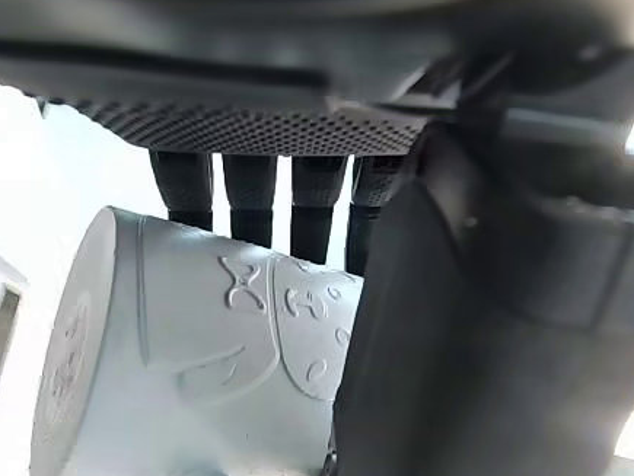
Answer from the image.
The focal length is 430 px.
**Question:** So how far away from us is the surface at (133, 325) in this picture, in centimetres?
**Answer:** Estimated at 7.7 cm.

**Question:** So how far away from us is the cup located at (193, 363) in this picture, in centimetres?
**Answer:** Estimated at 8.0 cm.

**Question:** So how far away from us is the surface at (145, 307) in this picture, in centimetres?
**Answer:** Estimated at 7.9 cm.

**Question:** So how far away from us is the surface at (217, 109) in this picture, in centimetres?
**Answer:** Estimated at 6.8 cm.

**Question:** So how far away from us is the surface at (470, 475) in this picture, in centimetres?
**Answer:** Estimated at 5.3 cm.

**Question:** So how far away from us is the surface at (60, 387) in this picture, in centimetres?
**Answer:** Estimated at 8.7 cm.

